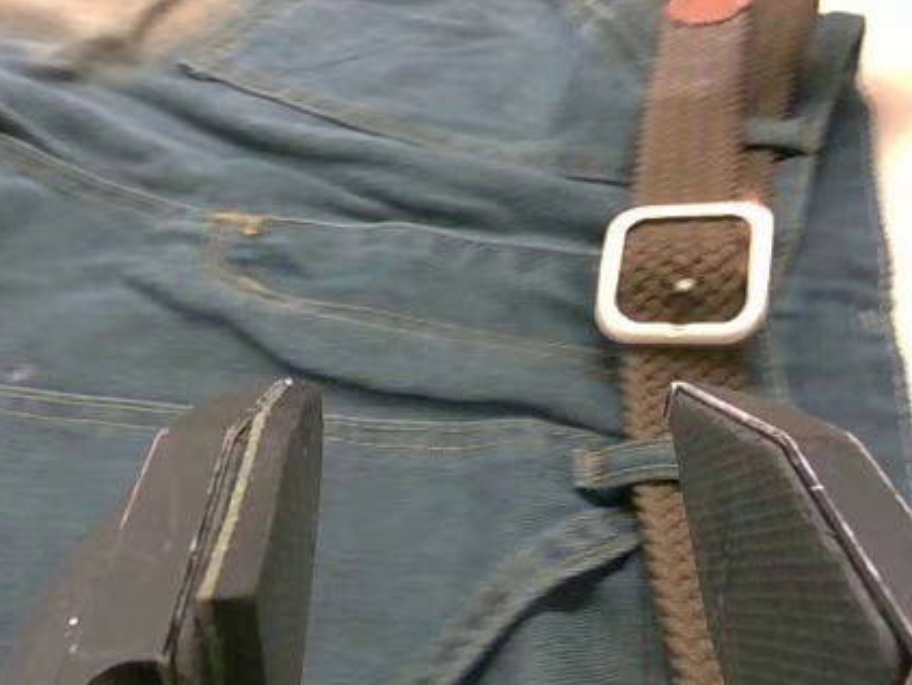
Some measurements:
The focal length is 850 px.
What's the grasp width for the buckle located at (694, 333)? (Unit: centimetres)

4.4 cm

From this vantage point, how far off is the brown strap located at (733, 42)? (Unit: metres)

0.294 m

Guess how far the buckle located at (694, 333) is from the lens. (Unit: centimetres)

21.9 cm

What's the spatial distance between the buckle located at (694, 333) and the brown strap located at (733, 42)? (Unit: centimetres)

13.8 cm

